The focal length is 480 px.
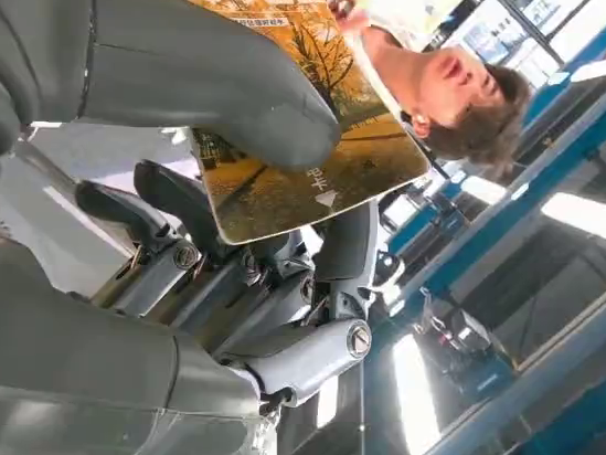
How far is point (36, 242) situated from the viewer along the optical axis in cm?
142.5

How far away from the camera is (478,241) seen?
3.91 m

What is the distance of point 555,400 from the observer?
241.4cm

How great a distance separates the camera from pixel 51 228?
1495 millimetres

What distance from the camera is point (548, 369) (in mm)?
2364

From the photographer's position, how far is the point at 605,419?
2.10 meters

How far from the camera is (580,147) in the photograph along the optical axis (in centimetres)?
365.0
